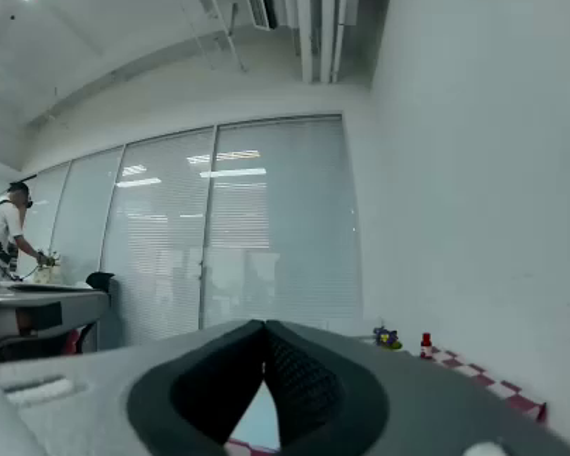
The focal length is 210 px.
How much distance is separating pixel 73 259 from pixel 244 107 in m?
2.358

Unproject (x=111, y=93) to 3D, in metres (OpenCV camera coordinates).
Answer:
(-2.424, -1.902, 2.100)

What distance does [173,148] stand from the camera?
5.672ft

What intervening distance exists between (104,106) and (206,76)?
164.0cm

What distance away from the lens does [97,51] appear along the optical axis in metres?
1.466

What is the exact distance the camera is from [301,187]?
151.4cm

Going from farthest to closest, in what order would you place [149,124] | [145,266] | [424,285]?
[149,124]
[145,266]
[424,285]

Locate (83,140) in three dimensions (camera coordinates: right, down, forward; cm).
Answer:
(-267.0, -116.0, 197.6)

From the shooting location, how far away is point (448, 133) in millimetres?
742

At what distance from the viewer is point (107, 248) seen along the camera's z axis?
1.594m

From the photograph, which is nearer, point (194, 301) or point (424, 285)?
point (424, 285)

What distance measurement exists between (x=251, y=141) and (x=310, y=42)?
92.6 centimetres

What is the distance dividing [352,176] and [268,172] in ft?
2.050

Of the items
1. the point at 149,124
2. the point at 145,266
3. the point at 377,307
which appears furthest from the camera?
the point at 149,124

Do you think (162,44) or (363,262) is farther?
(162,44)

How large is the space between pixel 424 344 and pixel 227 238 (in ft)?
4.268

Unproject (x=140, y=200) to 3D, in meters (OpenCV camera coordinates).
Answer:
(-1.305, -0.239, 1.651)

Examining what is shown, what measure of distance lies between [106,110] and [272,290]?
10.187 feet

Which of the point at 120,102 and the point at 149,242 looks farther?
the point at 120,102

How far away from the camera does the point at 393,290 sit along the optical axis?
4.195 ft

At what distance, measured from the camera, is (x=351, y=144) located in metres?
1.532

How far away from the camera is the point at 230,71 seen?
1.862m

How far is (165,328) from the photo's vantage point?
54.90 inches
